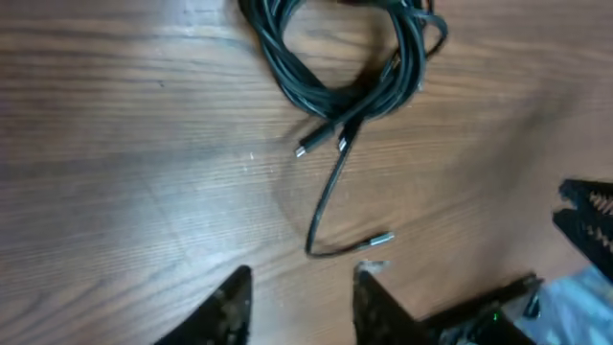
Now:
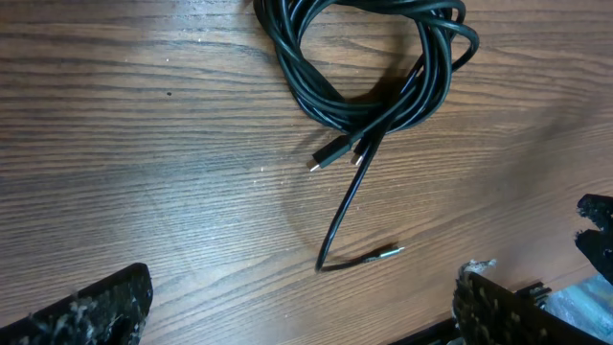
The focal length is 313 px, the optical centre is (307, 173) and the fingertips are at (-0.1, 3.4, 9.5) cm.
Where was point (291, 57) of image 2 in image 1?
[274, 47]
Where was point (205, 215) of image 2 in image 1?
[199, 202]
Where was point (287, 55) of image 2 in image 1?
[271, 45]
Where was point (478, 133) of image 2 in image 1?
[460, 123]
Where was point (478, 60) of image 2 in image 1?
[455, 53]
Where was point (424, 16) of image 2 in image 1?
[397, 8]
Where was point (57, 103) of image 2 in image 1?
[58, 94]
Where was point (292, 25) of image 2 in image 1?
[274, 17]
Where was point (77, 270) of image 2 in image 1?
[76, 256]
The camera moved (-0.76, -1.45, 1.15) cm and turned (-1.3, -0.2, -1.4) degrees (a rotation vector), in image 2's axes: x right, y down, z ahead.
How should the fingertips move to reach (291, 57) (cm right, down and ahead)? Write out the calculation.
Same point in image 1: (274, 47)
Lens distortion: small
Without the rotation = (274, 47) rotated by (1.3, 0.2, 1.4) degrees = (278, 38)
Parallax in y = 38 − 57 = -19 px
Pixels from centre = 38 − 173 = -135 px
Depth = (focal length × move down − pixels from centre × move ahead) / parallax = (313 × (-1.45) − (-135) × 1.15) / (-19) = (-453.85 − (-155.25)) / (-19) = -298.6 / (-19) = 15.7 cm
Right of the camera = (x − centre x) × depth / focal length = (291 − 307) × 15.7 / 313 = -0.8 cm
Down from the camera = (y − centre y) × depth / focal length = (57 − 173) × 15.7 / 313 = -5.8 cm
From the fingertips = (right, down, depth) − fingertips = (-0.8, -5.8, 15.7) − (-0.1, 3.4, 9.5) = (-0.7, -9.2, 6.2) cm
Is that point where the fingertips would close? no
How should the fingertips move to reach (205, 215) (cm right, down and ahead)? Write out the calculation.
Same point in image 1: (199, 202)
Lens distortion: small
Without the rotation = (199, 202) rotated by (1.3, 0.2, 1.4) degrees = (200, 192)
Parallax in y = 192 − 215 = -23 px
Pixels from centre = 192 − 173 = 19 px
Depth = (focal length × move down − pixels from centre × move ahead) / parallax = (313 × (-1.45) − 19 × 1.15) / (-23) = (-453.85 − 21.85) / (-23) = -475.7 / (-23) = 20.7 cm
Right of the camera = (x − centre x) × depth / focal length = (205 − 307) × 20.7 / 313 = -6.7 cm
Down from the camera = (y − centre y) × depth / focal length = (215 − 173) × 20.7 / 313 = 2.8 cm
From the fingertips = (right, down, depth) − fingertips = (-6.7, 2.8, 20.7) − (-0.1, 3.4, 9.5) = (-6.6, -0.6, 11.2) cm
Is that point where the fingertips would close? no
